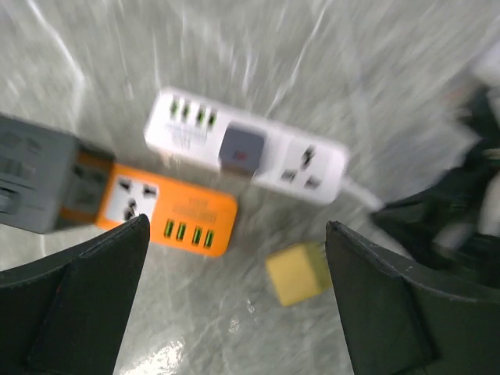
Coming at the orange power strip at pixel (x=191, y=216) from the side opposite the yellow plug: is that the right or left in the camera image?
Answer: left
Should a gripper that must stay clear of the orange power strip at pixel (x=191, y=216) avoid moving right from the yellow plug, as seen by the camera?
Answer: no
